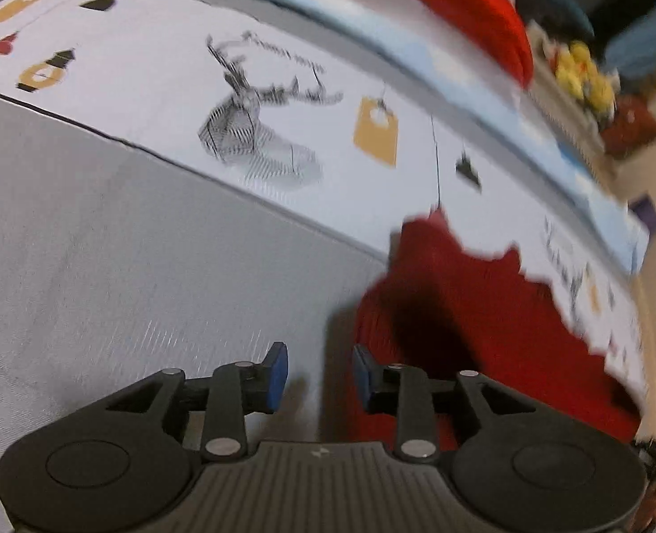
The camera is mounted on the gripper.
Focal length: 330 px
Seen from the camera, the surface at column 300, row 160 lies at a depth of 13 in.
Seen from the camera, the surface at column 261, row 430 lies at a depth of 8 in.
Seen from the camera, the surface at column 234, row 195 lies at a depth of 11 in.
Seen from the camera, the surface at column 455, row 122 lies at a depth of 22 in.
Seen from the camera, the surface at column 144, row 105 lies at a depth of 10 in.
